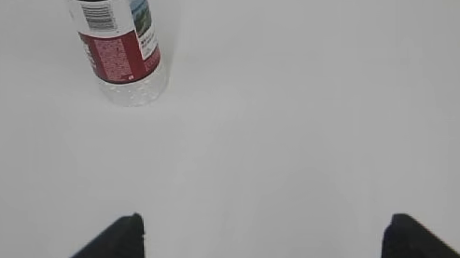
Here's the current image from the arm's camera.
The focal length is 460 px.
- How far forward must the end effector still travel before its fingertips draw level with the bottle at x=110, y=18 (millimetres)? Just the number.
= 267
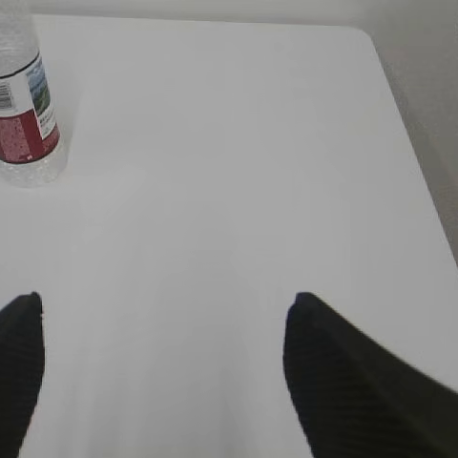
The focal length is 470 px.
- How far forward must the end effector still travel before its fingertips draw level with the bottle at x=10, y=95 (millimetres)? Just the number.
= 268
